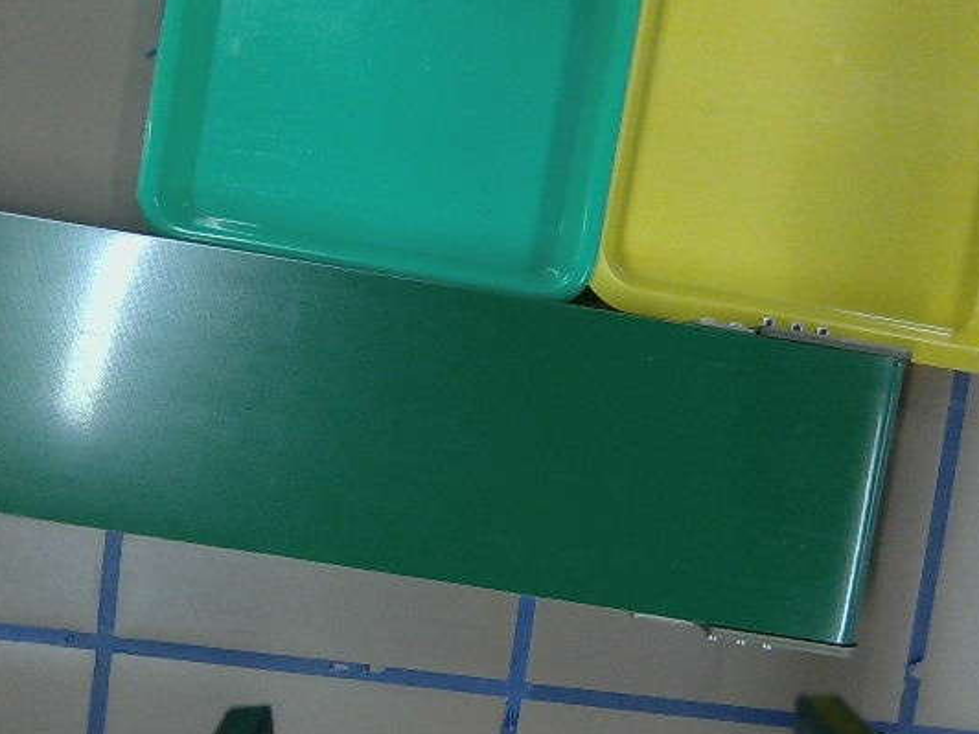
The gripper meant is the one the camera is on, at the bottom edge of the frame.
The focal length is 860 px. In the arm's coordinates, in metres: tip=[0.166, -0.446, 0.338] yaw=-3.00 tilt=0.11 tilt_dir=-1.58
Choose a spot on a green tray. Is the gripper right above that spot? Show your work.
Green tray: pixel (398, 122)
Where the gripper would land: (483, 526)
Offset right in the picture ~ -0.042 m
Offset up in the picture ~ 0.222 m
Picture right, in the arm's axes = (cos(yaw), sin(yaw)) = (cos(-3.00), sin(-3.00)) = (-0.990, -0.141)
Picture up, in the arm's axes = (-sin(yaw), cos(yaw)) = (0.141, -0.990)
Move = offset right * picture right + offset up * picture up = -0.042 * (-0.990, -0.141) + 0.222 * (0.141, -0.990) = (0.073, -0.214) m
Goal = tip + move = (0.166, -0.446) + (0.073, -0.214) = (0.239, -0.660) m
Length of the move = sqrt(0.073**2 + (-0.214)**2) = 0.226 m
Lined up (within 0.02 m)? 0.226 >= 0.02, so no
